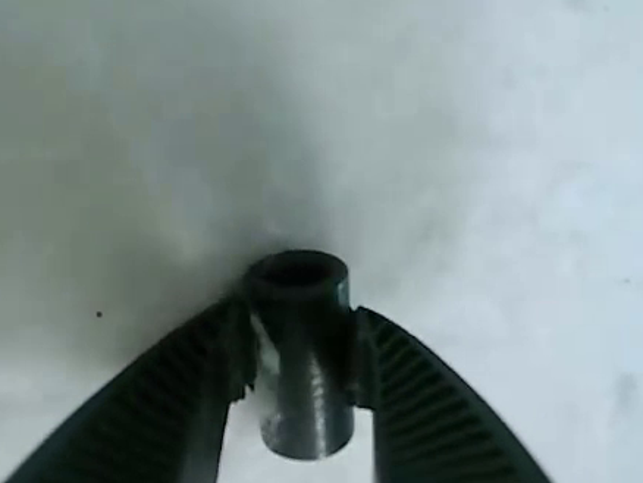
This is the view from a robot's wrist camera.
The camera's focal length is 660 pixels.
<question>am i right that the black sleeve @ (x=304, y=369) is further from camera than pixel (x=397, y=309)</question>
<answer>no</answer>
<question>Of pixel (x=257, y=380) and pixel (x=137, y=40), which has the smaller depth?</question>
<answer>pixel (x=137, y=40)</answer>
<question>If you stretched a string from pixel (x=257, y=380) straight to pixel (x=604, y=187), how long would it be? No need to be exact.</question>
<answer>approx. 4 inches</answer>
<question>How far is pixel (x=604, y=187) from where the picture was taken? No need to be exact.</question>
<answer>approx. 7 inches</answer>
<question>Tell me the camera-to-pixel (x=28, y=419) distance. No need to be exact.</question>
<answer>approx. 5 inches</answer>
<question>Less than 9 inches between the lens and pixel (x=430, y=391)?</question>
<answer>yes</answer>
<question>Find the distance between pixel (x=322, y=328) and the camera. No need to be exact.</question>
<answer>approx. 5 inches</answer>
